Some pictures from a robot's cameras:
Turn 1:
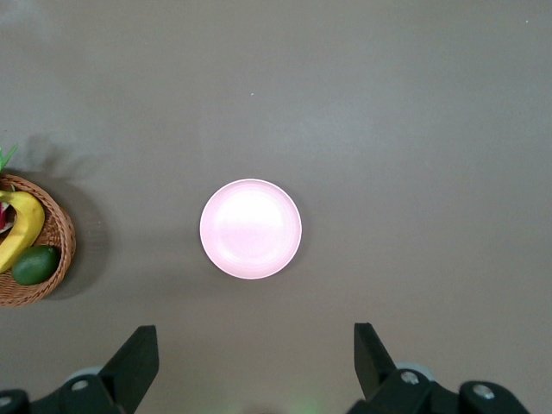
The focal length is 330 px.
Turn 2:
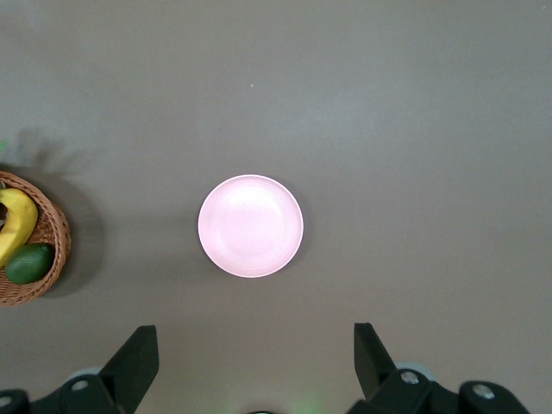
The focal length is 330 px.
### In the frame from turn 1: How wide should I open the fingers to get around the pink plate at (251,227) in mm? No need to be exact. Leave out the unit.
197

